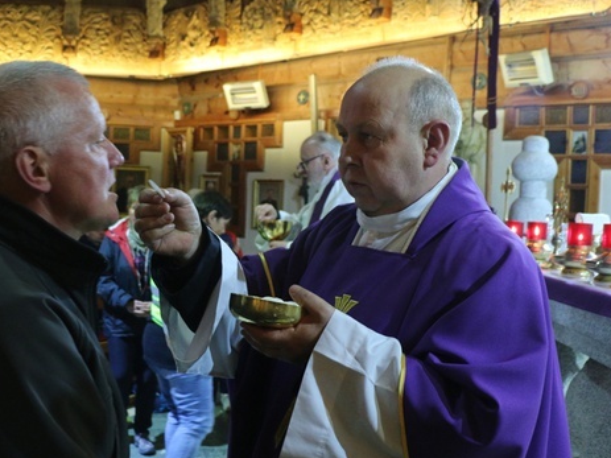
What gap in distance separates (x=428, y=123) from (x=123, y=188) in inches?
394

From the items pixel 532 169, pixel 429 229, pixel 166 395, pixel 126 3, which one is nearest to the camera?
pixel 429 229

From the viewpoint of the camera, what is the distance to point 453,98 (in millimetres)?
2054

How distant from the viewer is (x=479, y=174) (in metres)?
7.71

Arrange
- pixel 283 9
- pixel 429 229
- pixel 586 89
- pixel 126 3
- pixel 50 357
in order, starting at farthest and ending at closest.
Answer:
pixel 126 3
pixel 283 9
pixel 586 89
pixel 429 229
pixel 50 357

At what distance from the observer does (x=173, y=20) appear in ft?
37.1

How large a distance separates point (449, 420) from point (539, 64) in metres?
6.70

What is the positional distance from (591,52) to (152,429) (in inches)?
215

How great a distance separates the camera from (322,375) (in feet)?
5.71

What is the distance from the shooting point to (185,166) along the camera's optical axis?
11.4 metres

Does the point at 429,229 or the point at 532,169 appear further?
the point at 532,169

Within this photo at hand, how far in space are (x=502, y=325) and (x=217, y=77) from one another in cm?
972

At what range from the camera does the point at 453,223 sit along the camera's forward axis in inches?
78.7

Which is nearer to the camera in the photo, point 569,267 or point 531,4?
point 569,267

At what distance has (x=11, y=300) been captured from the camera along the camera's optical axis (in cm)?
121

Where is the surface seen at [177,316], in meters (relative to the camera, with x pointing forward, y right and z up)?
(2.22, -0.37, -0.25)

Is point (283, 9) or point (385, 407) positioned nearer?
point (385, 407)

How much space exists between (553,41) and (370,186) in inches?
258

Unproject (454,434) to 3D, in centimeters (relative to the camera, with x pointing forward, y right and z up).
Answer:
(165, 32, -44)

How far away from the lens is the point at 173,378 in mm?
4129

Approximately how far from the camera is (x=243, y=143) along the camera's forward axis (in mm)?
10698

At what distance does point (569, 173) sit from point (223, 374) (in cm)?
629

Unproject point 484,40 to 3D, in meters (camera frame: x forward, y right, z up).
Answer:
(7.99, 1.82, 1.91)
